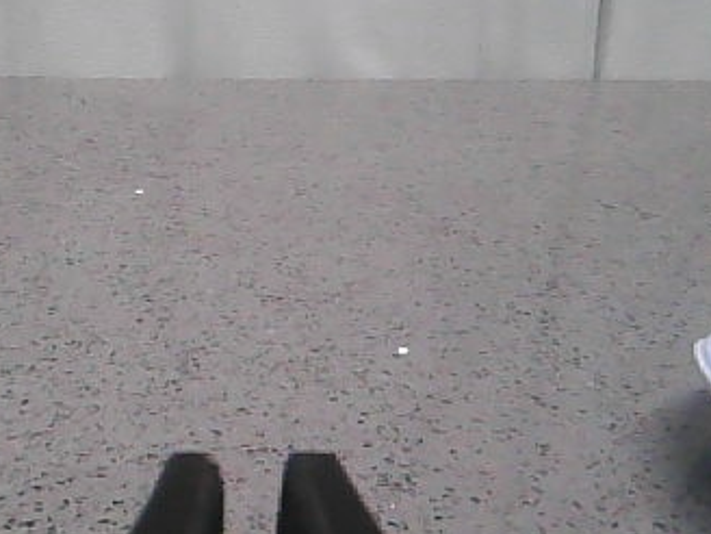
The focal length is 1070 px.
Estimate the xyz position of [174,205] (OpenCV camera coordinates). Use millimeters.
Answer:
(-75, -26, 439)

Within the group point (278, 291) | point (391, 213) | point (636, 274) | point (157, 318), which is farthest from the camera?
point (391, 213)

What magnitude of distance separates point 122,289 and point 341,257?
85 mm

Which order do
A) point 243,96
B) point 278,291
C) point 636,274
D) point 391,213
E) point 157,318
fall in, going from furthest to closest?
point 243,96
point 391,213
point 636,274
point 278,291
point 157,318

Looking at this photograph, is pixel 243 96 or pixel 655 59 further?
pixel 655 59

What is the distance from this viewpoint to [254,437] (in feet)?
0.953

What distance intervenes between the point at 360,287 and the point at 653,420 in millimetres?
110

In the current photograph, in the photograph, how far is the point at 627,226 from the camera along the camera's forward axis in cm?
45.0

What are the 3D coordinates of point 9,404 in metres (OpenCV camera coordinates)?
(-0.097, 0.039, 0.296)

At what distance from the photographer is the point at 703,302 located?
0.388 meters

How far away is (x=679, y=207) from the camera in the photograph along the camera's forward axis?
475mm

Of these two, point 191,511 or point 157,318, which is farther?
point 157,318

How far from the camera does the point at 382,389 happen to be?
31.9cm

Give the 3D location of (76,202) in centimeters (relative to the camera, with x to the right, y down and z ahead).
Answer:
(-11.5, -2.6, 43.4)

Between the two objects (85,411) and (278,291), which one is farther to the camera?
(278,291)

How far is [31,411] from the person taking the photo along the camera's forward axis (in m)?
0.293

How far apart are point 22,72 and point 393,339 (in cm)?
35.4

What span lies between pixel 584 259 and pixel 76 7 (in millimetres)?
335

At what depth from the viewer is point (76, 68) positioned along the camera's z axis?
60.8cm

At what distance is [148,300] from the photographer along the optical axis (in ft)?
1.178

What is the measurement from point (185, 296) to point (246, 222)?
2.77 inches

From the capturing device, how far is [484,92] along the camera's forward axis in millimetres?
627

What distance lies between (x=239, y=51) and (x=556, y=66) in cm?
19.5
